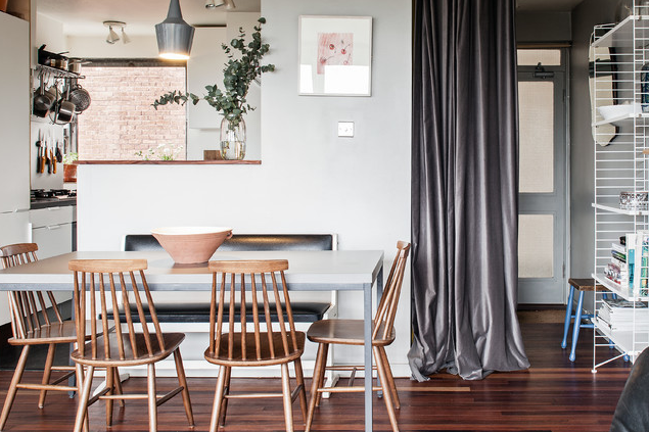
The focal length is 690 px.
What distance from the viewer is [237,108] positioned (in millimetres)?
4031

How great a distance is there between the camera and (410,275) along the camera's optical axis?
13.1 feet

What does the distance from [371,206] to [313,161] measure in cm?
43

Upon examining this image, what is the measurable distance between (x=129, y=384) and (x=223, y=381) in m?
1.23

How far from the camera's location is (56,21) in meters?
6.76

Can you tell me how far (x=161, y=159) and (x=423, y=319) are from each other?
1.80 metres

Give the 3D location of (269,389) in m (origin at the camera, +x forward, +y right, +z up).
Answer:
(3.74, -0.29, -0.93)

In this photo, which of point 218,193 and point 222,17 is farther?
point 222,17

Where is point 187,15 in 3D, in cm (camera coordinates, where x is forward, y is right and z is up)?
(657, -131, 192)

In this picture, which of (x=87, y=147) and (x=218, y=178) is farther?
(x=87, y=147)

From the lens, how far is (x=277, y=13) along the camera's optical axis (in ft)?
12.9

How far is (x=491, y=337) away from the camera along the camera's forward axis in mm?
3935

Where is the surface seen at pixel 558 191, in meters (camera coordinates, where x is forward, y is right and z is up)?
(5.77, 2.01, 0.21)

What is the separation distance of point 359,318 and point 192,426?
119 cm

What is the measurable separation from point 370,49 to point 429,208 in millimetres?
982

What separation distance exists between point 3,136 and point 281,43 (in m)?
2.11

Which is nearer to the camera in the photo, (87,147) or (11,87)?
(11,87)

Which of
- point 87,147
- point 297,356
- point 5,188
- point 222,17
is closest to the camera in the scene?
point 297,356

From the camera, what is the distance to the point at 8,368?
4.28 m

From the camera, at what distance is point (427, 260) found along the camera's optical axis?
157 inches

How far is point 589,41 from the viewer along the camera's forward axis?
16.7ft

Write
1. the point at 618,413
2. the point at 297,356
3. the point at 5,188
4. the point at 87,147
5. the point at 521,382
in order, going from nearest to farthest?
the point at 618,413
the point at 297,356
the point at 521,382
the point at 5,188
the point at 87,147

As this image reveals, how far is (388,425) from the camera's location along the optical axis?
10.3ft
